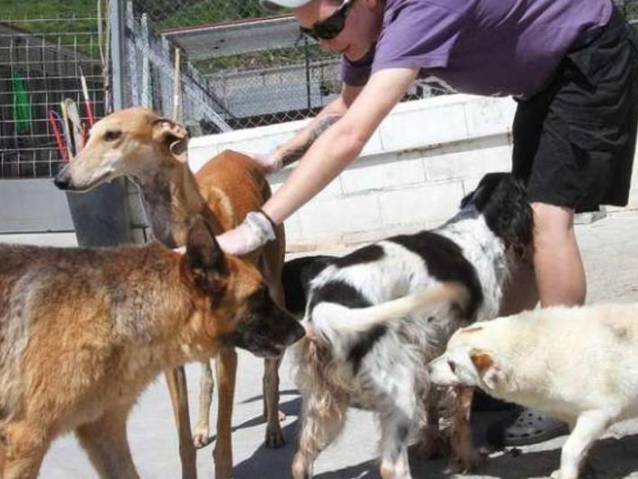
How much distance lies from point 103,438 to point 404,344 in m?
1.05

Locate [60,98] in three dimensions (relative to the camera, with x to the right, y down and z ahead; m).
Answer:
(-3.64, -1.99, 15.41)

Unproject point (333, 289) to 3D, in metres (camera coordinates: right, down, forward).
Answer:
(0.05, 0.17, 3.72)

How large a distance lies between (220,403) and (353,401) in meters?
0.66

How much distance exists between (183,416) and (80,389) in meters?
1.07

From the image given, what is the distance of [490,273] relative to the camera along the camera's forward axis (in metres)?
4.10

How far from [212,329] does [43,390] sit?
1.81 feet

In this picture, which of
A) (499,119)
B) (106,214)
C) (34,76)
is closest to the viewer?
(106,214)

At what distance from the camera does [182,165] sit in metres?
4.77

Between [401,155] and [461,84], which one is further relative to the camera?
[401,155]

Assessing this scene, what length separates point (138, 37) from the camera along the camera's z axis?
994 cm

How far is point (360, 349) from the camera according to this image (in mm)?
3664

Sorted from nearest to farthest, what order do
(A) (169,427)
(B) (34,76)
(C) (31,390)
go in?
1. (C) (31,390)
2. (A) (169,427)
3. (B) (34,76)

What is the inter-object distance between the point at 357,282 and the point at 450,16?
0.94m

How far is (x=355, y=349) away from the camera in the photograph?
366 cm

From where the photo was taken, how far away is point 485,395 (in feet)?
15.9

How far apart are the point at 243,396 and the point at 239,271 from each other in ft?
7.43

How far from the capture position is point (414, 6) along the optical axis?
3.66 meters

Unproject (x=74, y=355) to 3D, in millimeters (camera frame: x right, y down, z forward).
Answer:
(-723, 343, 3246)

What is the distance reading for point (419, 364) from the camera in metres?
3.81

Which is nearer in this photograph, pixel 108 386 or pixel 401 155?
pixel 108 386

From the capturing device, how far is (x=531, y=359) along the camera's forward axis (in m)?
3.69
